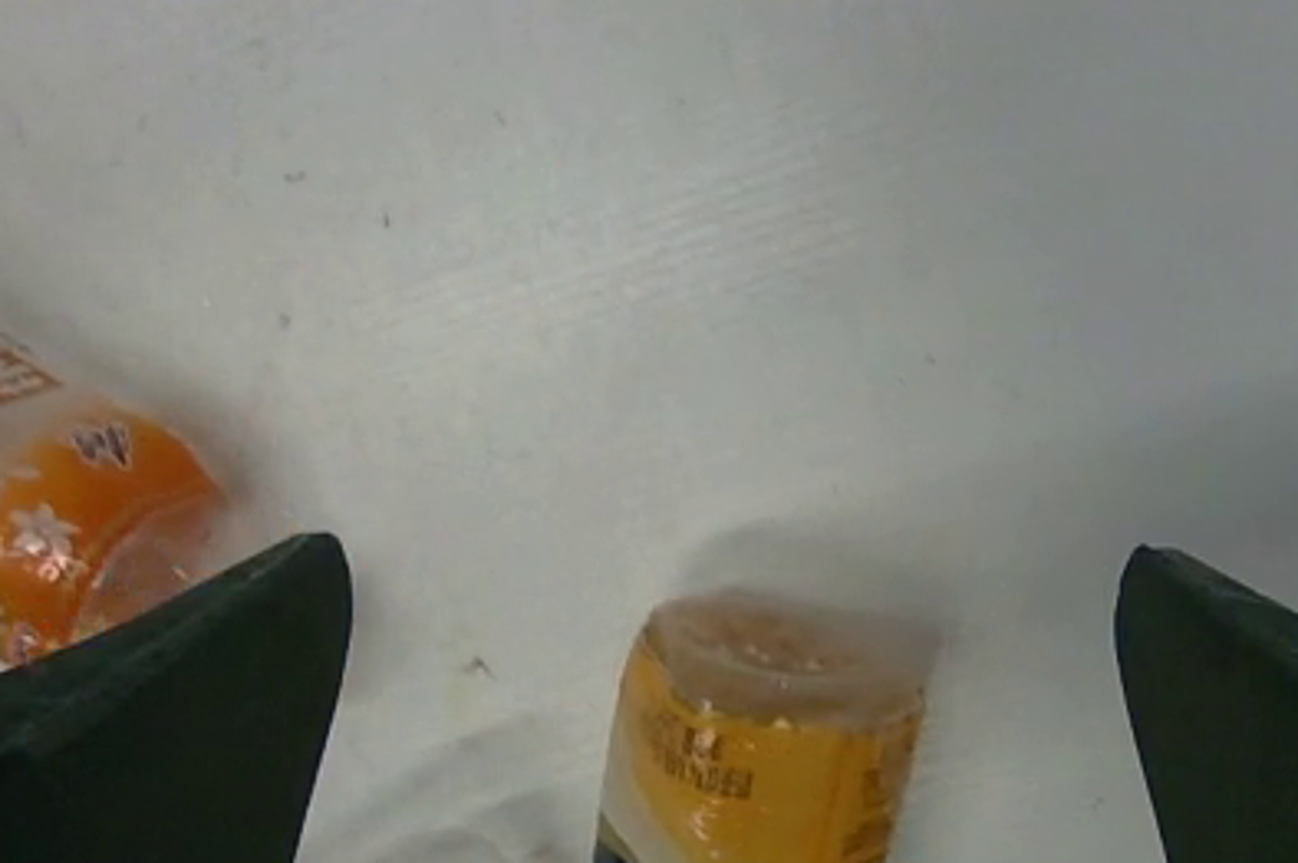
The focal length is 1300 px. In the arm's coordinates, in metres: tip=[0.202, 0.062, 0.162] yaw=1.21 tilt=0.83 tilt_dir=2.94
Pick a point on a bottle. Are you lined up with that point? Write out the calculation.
Bottle: at (21, 502)
Going straight down, the gripper lands at: (853, 451)
Offset right in the picture ≈ -0.177 m
Offset up in the picture ≈ -0.010 m
Picture right, in the arm's axes = (cos(yaw), sin(yaw)) = (cos(1.21), sin(1.21)) = (0.353, 0.936)
Picture up, in the arm's axes = (-sin(yaw), cos(yaw)) = (-0.936, 0.353)
Move = offset right · picture right + offset up · picture up = -0.177 · (0.353, 0.936) + (-0.010) · (-0.936, 0.353) = (-0.053, -0.169) m
Goal = tip + move = (0.202, 0.062) + (-0.053, -0.169) = (0.149, -0.107) m
Length of the move = √((-0.053)² + (-0.169)²) = 0.177 m
Lined up (within 0.02 m)? 0.177 ≥ 0.02, so no
